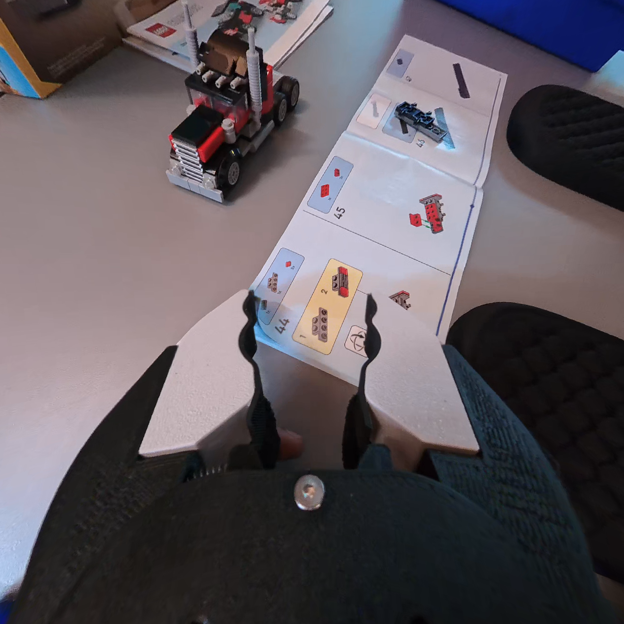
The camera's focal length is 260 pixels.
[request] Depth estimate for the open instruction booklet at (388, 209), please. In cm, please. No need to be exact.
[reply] 20 centimetres
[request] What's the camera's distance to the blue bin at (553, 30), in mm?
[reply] 312 millimetres
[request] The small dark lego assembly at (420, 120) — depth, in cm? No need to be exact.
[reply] 23 centimetres
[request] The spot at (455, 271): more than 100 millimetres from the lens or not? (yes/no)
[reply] Yes
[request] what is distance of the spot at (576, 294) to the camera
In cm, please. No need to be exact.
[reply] 19 centimetres
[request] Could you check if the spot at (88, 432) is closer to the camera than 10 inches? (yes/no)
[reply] Yes
